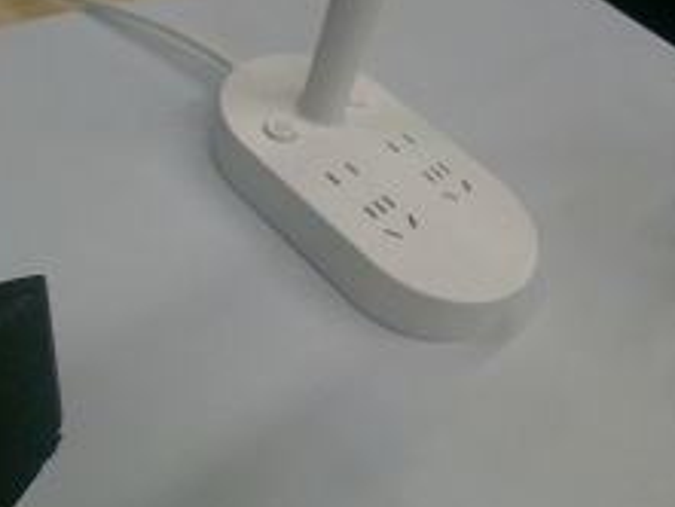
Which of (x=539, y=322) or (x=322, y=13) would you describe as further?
(x=322, y=13)

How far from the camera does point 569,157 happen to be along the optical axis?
1.387 feet

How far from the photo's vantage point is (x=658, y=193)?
0.423 m

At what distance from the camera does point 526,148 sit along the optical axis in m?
0.417

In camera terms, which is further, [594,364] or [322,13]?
[322,13]

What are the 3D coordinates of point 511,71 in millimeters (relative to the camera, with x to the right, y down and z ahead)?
(123, -129, 474)

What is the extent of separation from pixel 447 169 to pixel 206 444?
176 mm

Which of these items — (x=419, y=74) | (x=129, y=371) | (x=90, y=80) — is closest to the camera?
(x=129, y=371)

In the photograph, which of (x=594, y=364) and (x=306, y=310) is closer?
(x=306, y=310)

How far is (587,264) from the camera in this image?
360mm

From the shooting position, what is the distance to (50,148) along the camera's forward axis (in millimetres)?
310

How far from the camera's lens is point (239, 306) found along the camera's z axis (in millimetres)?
281

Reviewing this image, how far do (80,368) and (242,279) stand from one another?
7.8cm

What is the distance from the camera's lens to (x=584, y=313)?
1.100 feet

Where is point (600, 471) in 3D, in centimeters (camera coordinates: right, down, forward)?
(10.8, 9.0, 27.6)

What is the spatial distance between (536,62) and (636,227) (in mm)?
162

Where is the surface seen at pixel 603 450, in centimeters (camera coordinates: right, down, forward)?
(11.3, 8.4, 28.4)

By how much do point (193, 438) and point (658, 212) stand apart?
31.5 centimetres

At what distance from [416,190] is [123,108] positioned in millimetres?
158

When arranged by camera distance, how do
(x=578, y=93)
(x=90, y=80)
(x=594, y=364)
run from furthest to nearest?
(x=578, y=93) > (x=90, y=80) > (x=594, y=364)

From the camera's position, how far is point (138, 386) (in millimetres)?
246

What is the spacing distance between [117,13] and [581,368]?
0.316 metres

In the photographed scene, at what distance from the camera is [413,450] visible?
10.22 inches
